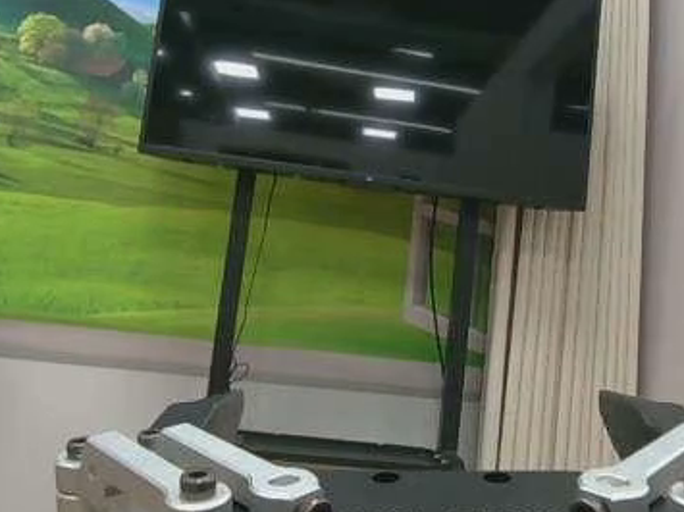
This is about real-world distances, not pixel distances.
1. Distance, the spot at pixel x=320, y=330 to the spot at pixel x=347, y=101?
Roughly 54.6 centimetres in a straight line.
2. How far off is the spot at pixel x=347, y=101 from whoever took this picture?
Approximately 159.1 centimetres.
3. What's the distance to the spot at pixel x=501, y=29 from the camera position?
About 163.2 centimetres from the camera.
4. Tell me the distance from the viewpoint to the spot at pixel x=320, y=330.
Around 179.4 centimetres.
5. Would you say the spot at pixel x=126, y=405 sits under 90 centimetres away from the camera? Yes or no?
no
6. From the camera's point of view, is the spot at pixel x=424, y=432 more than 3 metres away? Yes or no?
no
